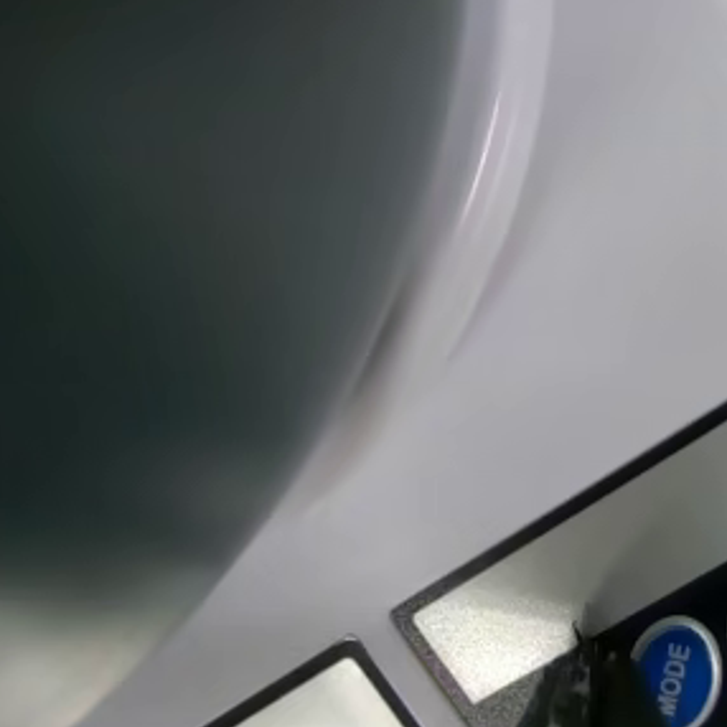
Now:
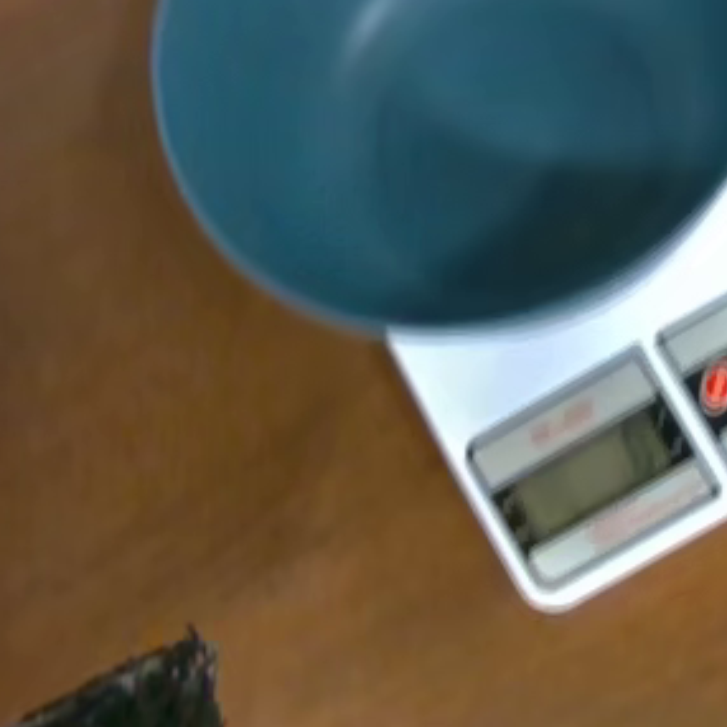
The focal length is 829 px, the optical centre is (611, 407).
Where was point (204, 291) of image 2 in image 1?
out of view
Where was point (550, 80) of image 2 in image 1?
out of view
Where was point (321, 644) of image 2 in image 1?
out of view
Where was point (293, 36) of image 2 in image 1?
out of view
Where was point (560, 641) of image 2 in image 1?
out of view
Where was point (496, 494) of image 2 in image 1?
out of view
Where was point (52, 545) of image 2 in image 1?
out of view
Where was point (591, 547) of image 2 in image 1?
out of view
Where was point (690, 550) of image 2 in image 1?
out of view
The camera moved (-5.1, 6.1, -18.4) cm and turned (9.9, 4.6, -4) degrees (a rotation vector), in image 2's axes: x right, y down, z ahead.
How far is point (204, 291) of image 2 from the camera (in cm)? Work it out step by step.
Match in image 1: out of view, so can't triangulate
Estimated depth ≈ 32.2 cm
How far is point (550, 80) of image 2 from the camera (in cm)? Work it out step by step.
Match in image 1: out of view, so can't triangulate
Estimated depth ≈ 27.5 cm
